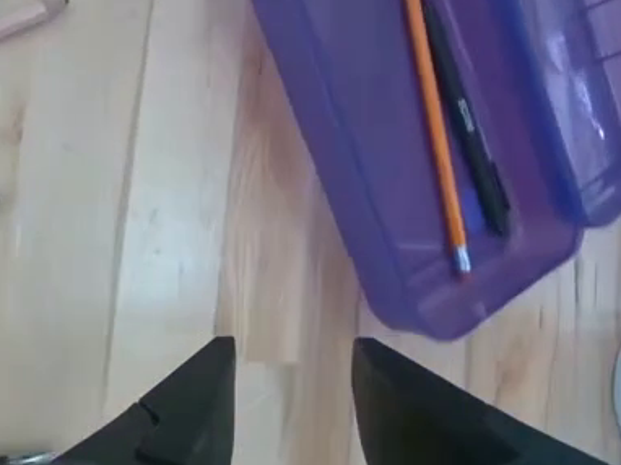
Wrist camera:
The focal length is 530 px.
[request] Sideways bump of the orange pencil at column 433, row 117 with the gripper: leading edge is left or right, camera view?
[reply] right
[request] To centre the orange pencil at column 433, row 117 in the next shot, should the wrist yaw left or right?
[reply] right
